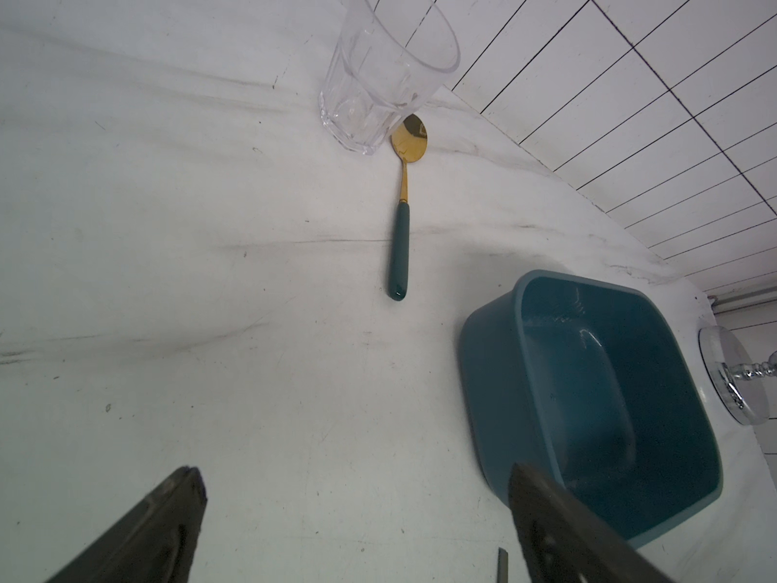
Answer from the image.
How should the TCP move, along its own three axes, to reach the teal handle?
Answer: 4.4cm right, 1.0cm up and 19.0cm forward to get there.
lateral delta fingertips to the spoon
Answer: Something like 5.9cm right.
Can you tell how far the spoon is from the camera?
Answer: About 29.9cm from the camera.
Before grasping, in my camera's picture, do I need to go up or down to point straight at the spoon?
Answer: Shift up.
